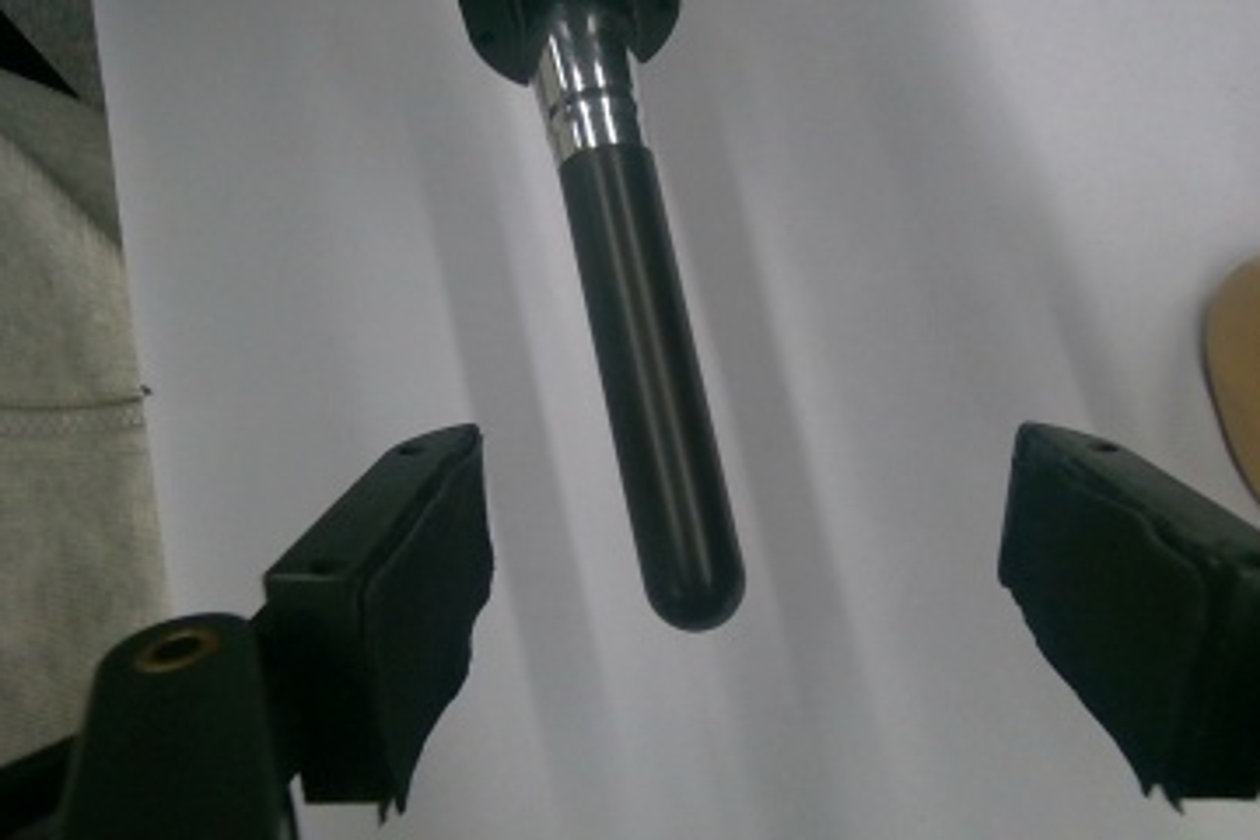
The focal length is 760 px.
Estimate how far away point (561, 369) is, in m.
0.210
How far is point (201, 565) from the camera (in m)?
0.201
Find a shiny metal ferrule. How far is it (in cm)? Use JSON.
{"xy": [582, 78], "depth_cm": 12.5}
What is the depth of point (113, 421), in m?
0.236
